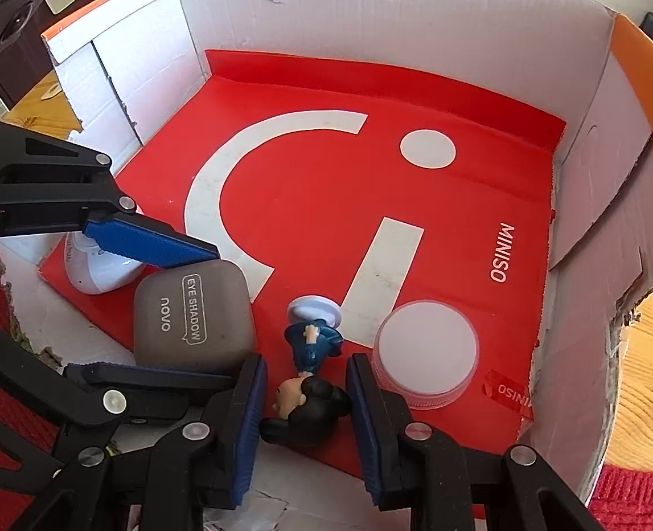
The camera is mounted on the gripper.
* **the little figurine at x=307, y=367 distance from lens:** 115 millimeters
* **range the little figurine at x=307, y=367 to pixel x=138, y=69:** 216 millimeters
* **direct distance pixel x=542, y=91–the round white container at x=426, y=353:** 158 millimeters
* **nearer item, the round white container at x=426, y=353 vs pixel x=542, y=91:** the round white container at x=426, y=353
